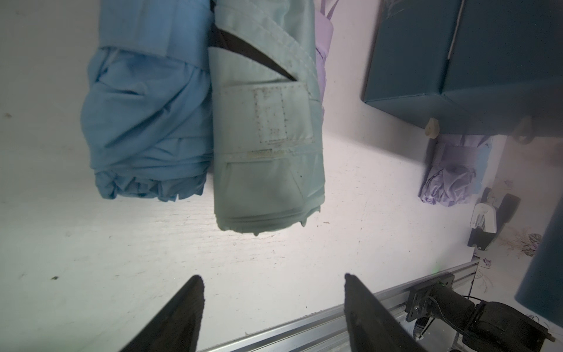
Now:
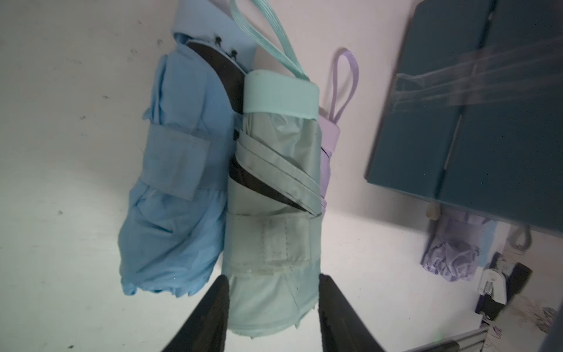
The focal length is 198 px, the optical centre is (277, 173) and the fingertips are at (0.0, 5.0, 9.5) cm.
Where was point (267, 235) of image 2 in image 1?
[261, 107]
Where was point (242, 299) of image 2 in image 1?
[239, 187]
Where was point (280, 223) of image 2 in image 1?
[276, 94]
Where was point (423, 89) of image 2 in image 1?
out of view
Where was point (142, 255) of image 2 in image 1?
[110, 125]
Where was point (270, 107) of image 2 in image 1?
out of view
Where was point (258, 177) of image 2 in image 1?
[244, 38]
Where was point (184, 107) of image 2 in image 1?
out of view
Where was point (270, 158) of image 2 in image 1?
[257, 16]
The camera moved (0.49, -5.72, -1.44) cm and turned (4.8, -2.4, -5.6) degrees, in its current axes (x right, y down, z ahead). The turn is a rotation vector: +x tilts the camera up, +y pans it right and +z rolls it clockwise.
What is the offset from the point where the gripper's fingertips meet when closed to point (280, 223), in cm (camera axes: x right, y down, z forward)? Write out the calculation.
Match in image 1: (276, 94)
Lens distortion: small
Corrected for the turn = (276, 94) rotated by (-4.8, 2.4, 5.6) degrees = (291, 113)
Disparity in y = 113 − 223 = -110 px
Pixels from centre = 113 − 173 = -60 px
Depth = (focal length × move down − pixels from centre × move ahead) ÷ disparity = (198 × (-5.72) − (-60) × (-1.44)) ÷ (-110) = (-1132.56 − 86.4) ÷ (-110) = -1218.96 ÷ (-110) = 11.1 cm
Right of the camera ≈ 0.2 cm
Down from the camera ≈ 2.6 cm
From the fingertips = (right, down, depth) − fingertips = (0.2, 2.6, 11.1) − (0.0, 5.0, 9.5) = (0.2, -2.4, 1.6) cm
If I closed now, would that point be between the fingertips? no
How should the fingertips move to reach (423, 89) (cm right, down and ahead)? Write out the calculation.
Match in image 1: out of view, so can't triangulate
Depth ≈ 19.9 cm
Right of the camera ≈ 14.7 cm
Down from the camera ≈ -7.9 cm
From the fingertips = (right, down, depth) − fingertips = (14.7, -7.9, 19.9) − (0.0, 5.0, 9.5) = (14.7, -12.9, 10.4) cm
If I closed now, would that point be between the fingertips? no
